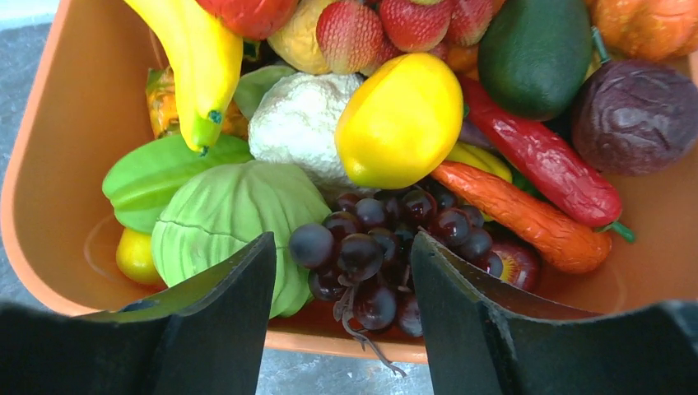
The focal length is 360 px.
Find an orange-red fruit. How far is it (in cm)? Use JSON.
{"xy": [350, 30], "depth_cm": 18.0}
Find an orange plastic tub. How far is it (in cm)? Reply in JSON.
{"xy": [86, 125], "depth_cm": 23.4}
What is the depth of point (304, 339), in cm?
17.2
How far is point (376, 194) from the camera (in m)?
0.211
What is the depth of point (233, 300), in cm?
9.1
